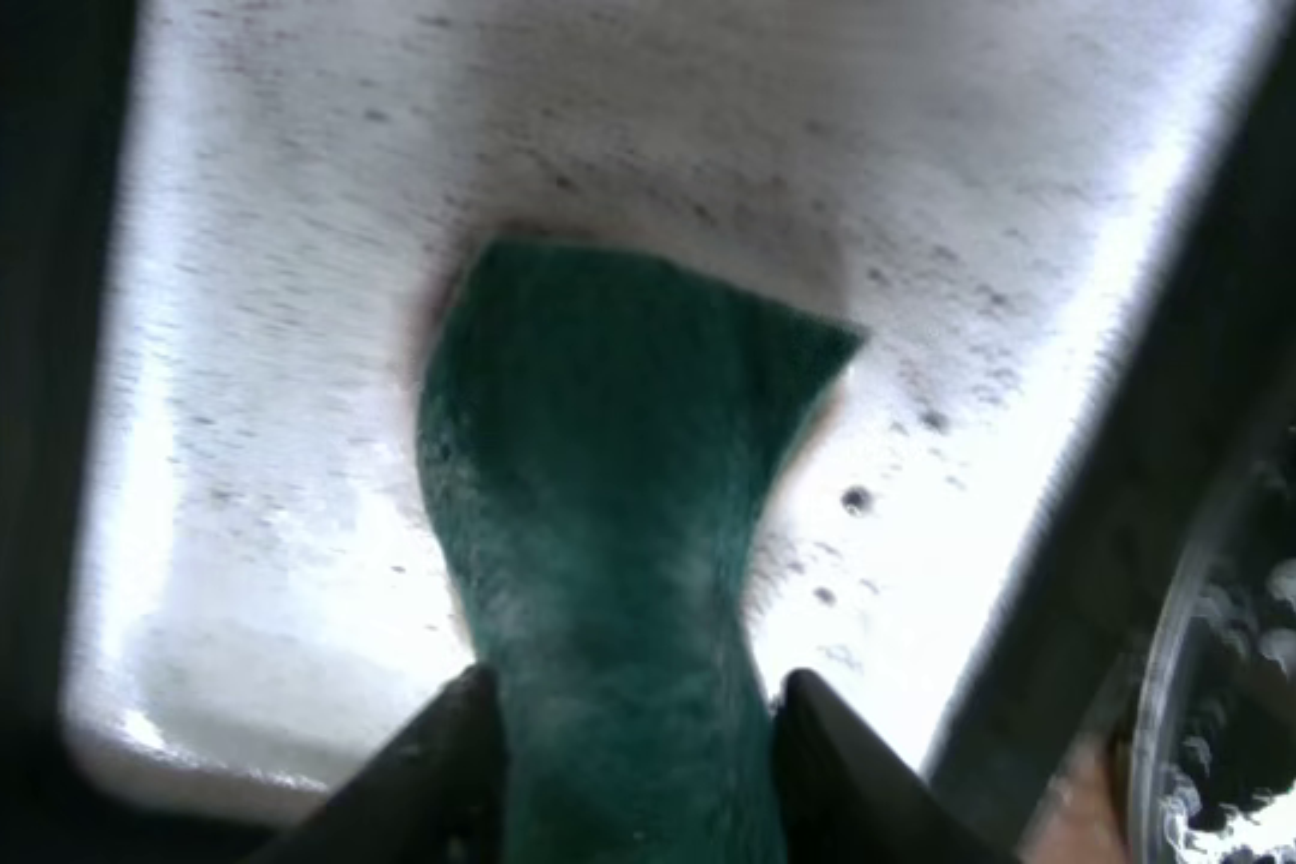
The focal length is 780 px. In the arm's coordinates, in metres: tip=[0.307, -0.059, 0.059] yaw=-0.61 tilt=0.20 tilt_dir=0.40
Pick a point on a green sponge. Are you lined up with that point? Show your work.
Green sponge: at (613, 481)
Going straight down, the gripper lands at: (631, 709)
Error right in the image ≈ 0.000 m
Error up in the image ≈ 0.022 m
Image right, in the arm's axes = (cos(yaw), sin(yaw)) = (cos(-0.61), sin(-0.61)) = (0.820, -0.573)
Image up, in the arm's axes = (-sin(yaw), cos(yaw)) = (0.573, 0.820)
Move = error right × image right + error up × image up = 0.000 × (0.820, -0.573) + 0.022 × (0.573, 0.820) = (0.013, 0.018) m
Target = tip + move = (0.307, -0.059) + (0.013, 0.018) = (0.320, -0.041) m
Distance to move = √(0.013² + 0.018²) = 0.022 m
Lined up (within 0.02 m)? 0.022 ≥ 0.02, so no
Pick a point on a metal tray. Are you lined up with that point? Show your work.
Metal tray: at (298, 361)
Going straight down, the gripper lands at: (631, 709)
Error right in the image ≈ -0.052 m
Error up in the image ≈ 0.033 m
Image right, in the arm's axes = (cos(yaw), sin(yaw)) = (cos(-0.61), sin(-0.61)) = (0.820, -0.573)
Image up, in the arm's axes = (-sin(yaw), cos(yaw)) = (0.573, 0.820)
Move = error right × image right + error up × image up = -0.052 × (0.820, -0.573) + 0.033 × (0.573, 0.820) = (-0.024, 0.057) m
Target = tip + move = (0.307, -0.059) + (-0.024, 0.057) = (0.283, -0.002) m
Distance to move = √((-0.024)² + 0.057²) = 0.062 m
Lined up (within 0.02 m)? 0.062 ≥ 0.02, so no
